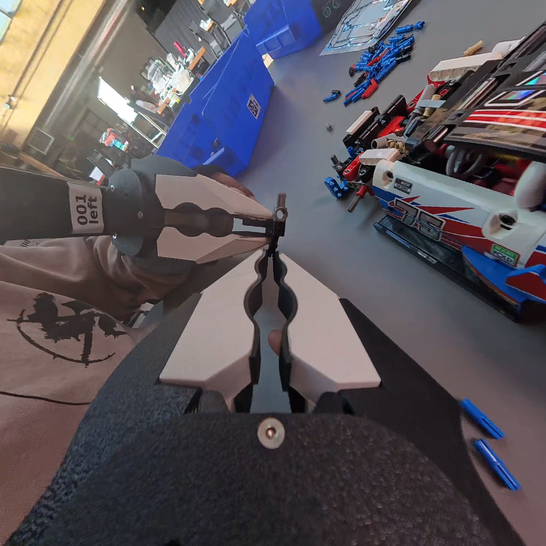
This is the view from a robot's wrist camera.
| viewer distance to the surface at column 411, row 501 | 1.6 in |
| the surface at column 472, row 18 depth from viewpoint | 8.3 in |
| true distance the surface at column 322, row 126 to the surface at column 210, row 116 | 6.4 in |
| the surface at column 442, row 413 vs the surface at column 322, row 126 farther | the surface at column 322, row 126 |
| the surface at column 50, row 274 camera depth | 11.9 in |
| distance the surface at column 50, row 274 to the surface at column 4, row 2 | 275.4 in |
